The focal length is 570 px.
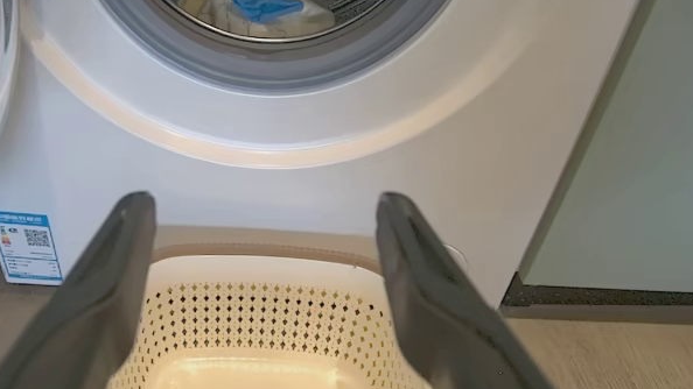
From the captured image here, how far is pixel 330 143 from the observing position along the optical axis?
0.549 metres

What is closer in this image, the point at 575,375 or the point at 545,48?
the point at 545,48

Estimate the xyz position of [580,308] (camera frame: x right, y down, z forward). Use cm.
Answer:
(29.0, 14.0, 77.6)

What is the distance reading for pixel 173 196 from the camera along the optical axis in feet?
1.861

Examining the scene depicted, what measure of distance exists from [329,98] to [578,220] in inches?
11.40

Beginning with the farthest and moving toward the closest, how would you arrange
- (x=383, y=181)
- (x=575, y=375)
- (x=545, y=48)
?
(x=575, y=375) > (x=383, y=181) > (x=545, y=48)

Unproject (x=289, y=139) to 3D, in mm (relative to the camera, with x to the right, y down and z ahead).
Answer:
(-54, -53, 546)

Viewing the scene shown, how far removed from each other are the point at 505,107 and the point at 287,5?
9.97 inches

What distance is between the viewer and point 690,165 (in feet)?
1.911

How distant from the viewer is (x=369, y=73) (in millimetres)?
507

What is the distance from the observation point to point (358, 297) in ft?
1.985

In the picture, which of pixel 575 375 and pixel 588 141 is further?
pixel 575 375

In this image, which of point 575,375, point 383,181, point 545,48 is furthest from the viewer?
point 575,375

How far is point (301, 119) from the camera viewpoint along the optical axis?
0.532 meters

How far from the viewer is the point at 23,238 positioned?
603 millimetres

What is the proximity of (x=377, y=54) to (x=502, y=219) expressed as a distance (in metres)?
0.228

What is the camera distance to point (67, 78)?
47.1 cm

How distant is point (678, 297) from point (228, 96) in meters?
0.582

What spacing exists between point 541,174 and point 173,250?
0.365 meters

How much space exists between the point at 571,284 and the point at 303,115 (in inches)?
14.54

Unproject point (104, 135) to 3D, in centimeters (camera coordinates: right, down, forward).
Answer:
(-22.6, -5.4, 51.2)

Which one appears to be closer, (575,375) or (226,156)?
(226,156)

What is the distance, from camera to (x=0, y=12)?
0.932ft
